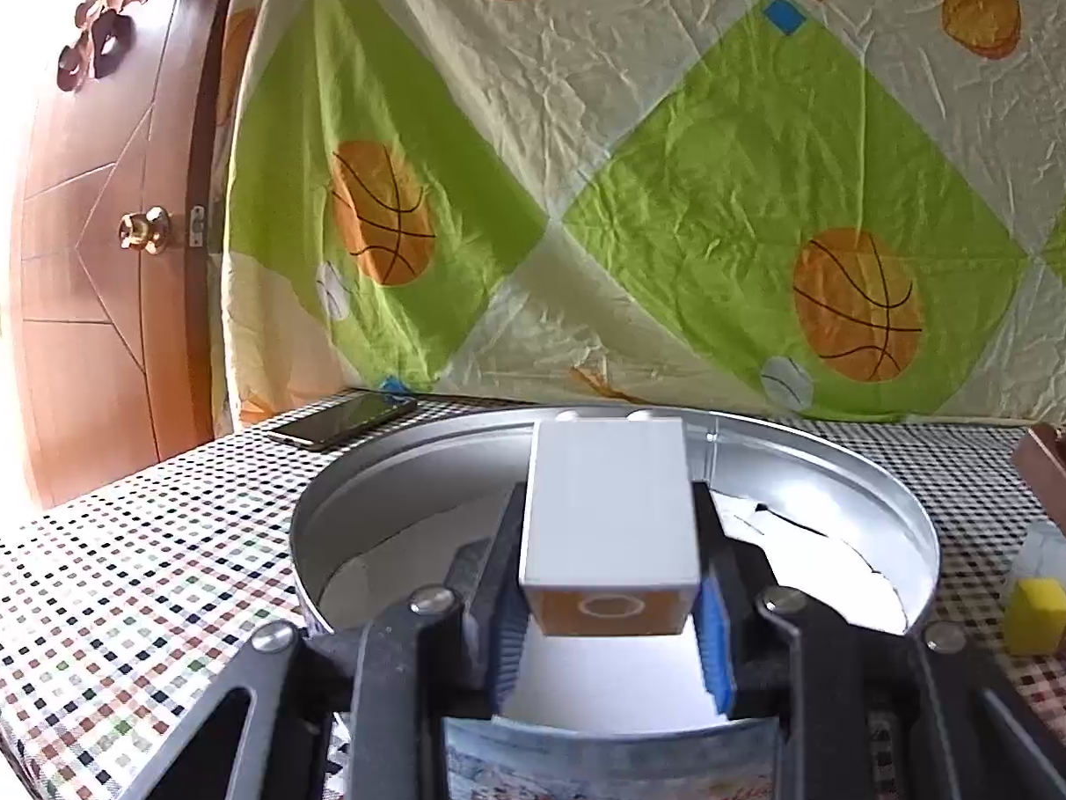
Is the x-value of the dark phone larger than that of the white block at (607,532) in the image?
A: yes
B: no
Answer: B: no
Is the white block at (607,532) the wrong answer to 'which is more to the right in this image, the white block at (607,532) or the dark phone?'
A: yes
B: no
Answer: B: no
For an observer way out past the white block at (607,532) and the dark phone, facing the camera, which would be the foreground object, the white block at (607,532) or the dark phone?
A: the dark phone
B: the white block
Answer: A: the dark phone
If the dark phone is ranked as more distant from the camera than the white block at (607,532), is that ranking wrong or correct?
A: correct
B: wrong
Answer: A: correct
